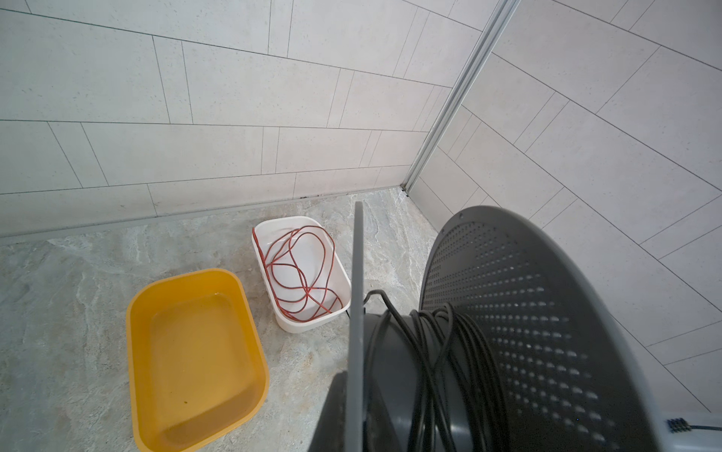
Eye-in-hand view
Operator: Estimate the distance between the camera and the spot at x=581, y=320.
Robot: 7 cm
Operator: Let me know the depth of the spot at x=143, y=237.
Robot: 52 cm
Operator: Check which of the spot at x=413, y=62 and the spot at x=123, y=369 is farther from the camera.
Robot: the spot at x=413, y=62
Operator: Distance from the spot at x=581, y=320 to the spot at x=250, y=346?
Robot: 46 cm
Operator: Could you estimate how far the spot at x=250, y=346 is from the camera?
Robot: 44 cm
